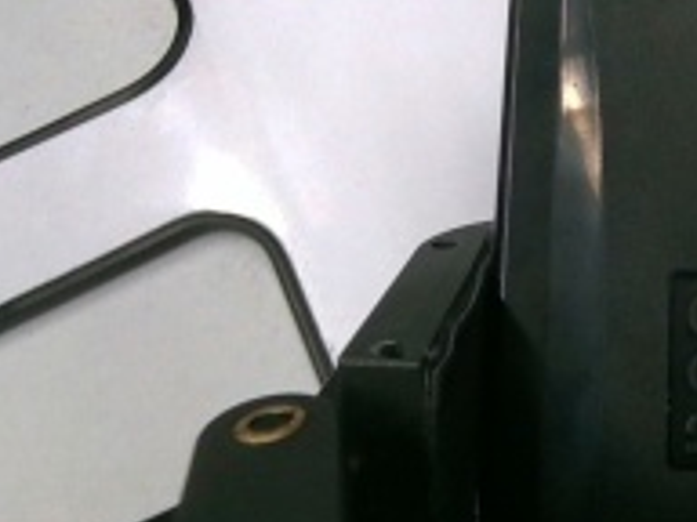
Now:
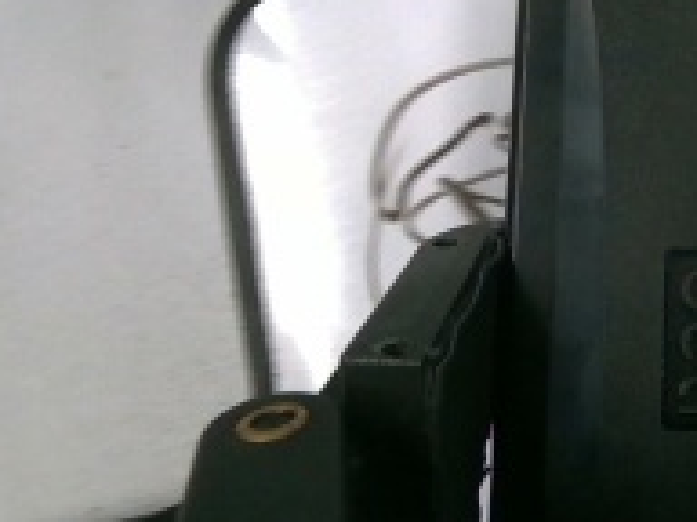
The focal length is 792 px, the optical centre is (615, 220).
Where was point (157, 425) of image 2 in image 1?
[126, 65]
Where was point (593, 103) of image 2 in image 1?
moved
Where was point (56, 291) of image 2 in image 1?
[54, 17]
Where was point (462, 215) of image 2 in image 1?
out of view
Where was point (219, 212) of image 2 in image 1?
out of view
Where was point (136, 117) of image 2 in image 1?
out of view
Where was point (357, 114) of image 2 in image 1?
out of view
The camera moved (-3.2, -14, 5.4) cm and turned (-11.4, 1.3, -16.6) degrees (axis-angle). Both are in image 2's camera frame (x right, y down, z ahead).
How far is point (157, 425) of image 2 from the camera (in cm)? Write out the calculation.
Match in image 1: (126, 65)
Lens distortion: small
Corrected for the turn = (126, 65) rotated by (11.4, -1.3, 16.6) degrees = (155, -263)
Shift in y = -263 - 425 = -688 px
Pixels from centre = -263 - 220 = -483 px
Depth = (focal length * move down - pixels from centre * move ahead) / shift = (792 * (-14) - (-483) * 5.4) / (-688) = (-11088 - (-2608.2)) / (-688) = -8479.8 / (-688) = 12.3 cm
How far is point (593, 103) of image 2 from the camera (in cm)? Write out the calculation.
Match in image 1: it moved, so can't triangulate
Depth by eye ≈ 8.6 cm
